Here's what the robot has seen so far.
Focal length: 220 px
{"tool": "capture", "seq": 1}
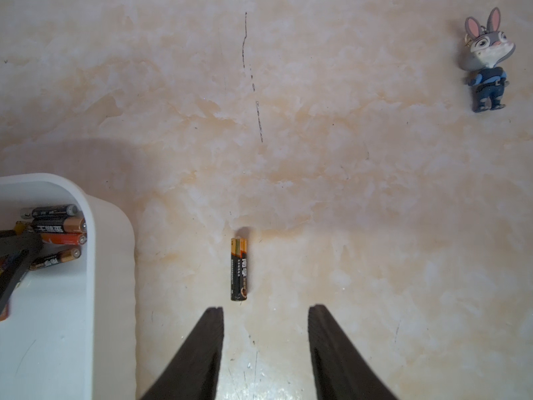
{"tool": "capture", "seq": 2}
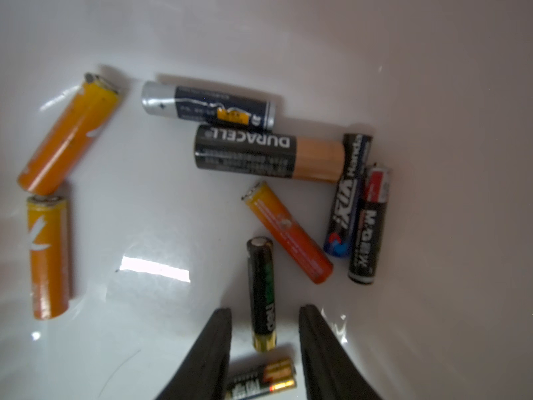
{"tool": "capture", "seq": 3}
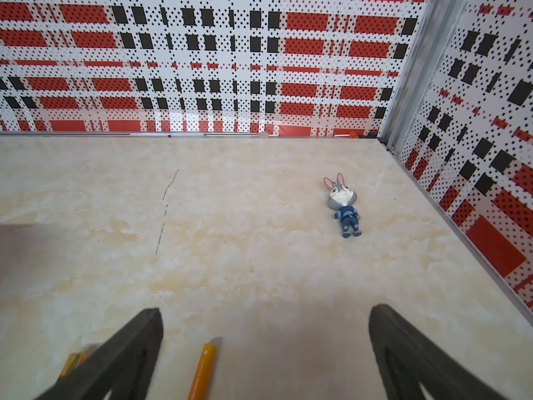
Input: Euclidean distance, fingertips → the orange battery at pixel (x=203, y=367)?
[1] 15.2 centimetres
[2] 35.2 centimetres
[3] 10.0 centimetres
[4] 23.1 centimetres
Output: [3]
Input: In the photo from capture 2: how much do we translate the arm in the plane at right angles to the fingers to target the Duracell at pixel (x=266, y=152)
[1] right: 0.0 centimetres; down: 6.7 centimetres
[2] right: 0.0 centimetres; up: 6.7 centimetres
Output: [2]
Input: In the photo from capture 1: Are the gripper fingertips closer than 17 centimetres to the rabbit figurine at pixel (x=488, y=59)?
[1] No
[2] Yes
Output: [1]
